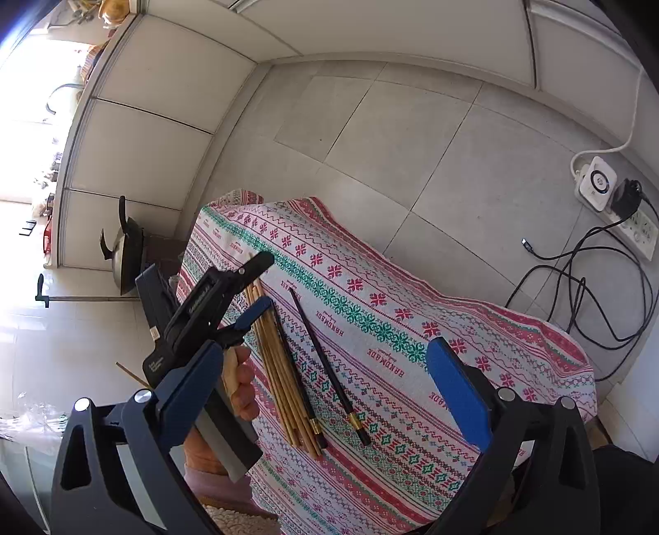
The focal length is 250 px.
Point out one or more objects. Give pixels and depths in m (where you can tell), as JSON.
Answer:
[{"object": "power strip", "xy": [641, 236]}, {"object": "pan", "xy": [127, 255], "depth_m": 0.765}, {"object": "black chopsticks", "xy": [329, 370], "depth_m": 0.256}]

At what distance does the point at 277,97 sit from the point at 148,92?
0.57 metres

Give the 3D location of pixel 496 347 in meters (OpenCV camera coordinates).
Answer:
(0.159, 0.070, 0.189)

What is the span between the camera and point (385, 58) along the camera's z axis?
0.50 m

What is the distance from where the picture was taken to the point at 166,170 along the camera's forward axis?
93.3 cm

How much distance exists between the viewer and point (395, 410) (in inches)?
8.08

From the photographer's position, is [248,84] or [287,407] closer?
[287,407]

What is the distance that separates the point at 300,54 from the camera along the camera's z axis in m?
0.65

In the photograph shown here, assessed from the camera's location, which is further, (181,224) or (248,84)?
(181,224)

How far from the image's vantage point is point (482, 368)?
0.17 m

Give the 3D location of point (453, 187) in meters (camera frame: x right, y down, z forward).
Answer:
(0.252, -0.167, 0.432)

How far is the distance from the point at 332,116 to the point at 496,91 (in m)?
0.47

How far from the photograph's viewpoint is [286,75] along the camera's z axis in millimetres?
837

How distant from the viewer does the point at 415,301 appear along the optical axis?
0.24 metres

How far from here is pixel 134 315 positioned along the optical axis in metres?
0.89

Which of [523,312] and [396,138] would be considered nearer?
[523,312]

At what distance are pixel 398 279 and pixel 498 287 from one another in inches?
9.38

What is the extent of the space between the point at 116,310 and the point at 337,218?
3.383 ft
